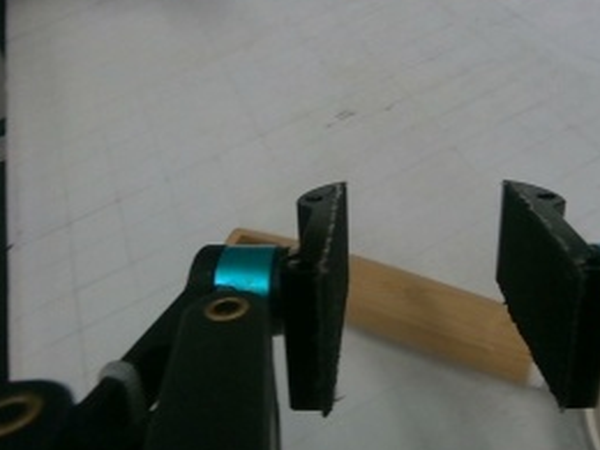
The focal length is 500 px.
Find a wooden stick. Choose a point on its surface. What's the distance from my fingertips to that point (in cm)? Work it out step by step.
Where the fingertips would meet: at (412, 234), depth ~ 11.2 cm
Wooden stick: at (423, 315), depth ~ 15.5 cm
Forward = object depth - fingertip depth = 15.5 - 11.2 = 4.3 cm
Right of the fingertips ~ 0.7 cm
Down from the fingertips ~ 2.7 cm
Straight-line distance = sqrt(forward**2 + right**2 + down**2) = sqrt(4.3**2 + 0.7**2 + 2.7**2) = 5.1 cm
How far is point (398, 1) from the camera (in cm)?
29.7
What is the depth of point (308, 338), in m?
0.074
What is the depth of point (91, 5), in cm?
35.6
